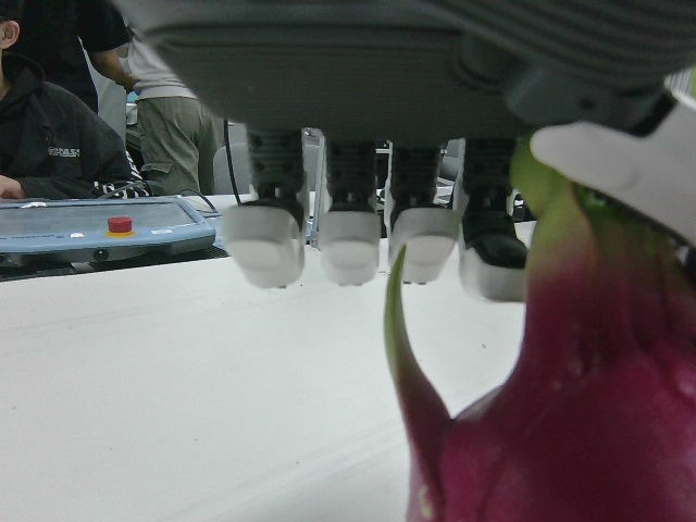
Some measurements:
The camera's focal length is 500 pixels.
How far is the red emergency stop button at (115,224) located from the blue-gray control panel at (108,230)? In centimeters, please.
2.2
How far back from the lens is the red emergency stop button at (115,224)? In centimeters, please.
63.6
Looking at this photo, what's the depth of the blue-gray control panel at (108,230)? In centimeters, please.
65.0
